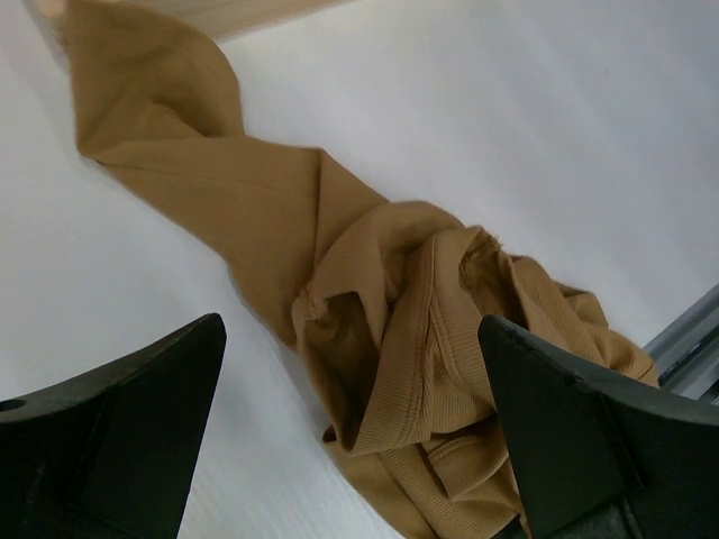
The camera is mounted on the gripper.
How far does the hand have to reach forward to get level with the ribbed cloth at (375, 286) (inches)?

~1.8 inches

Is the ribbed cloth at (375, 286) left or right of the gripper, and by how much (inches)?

0.3 inches right

